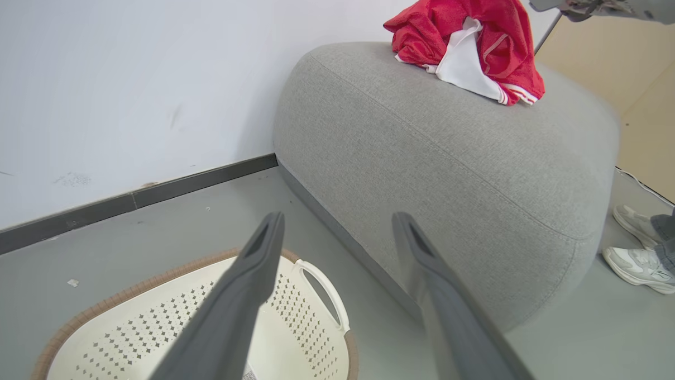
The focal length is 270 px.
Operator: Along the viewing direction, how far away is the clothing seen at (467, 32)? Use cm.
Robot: Approx. 38.3 centimetres
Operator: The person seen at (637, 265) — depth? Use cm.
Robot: Approx. 79.0 centimetres
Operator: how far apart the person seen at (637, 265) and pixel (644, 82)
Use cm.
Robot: Approx. 114.5 centimetres
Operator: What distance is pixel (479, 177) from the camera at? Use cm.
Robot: Approx. 31.6 centimetres
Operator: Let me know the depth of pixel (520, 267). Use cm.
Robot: Approx. 29.8 centimetres
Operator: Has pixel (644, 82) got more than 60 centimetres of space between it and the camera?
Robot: Yep
